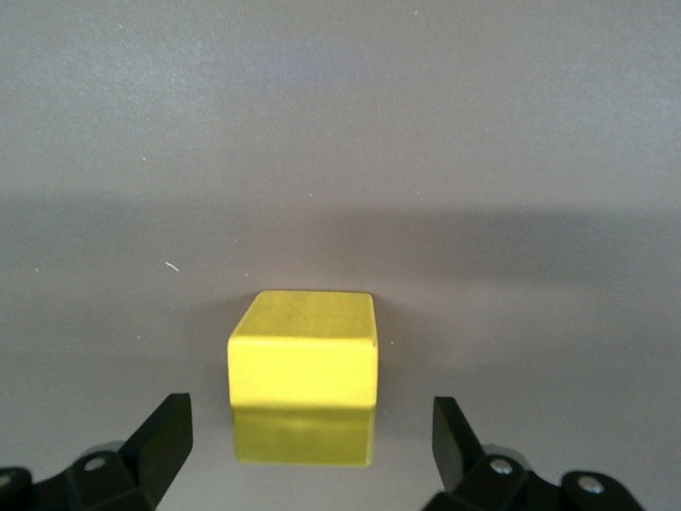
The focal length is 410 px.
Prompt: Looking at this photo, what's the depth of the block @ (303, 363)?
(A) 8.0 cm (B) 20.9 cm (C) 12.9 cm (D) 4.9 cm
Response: (C)

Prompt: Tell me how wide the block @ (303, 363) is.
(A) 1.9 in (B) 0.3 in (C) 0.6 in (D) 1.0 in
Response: (A)

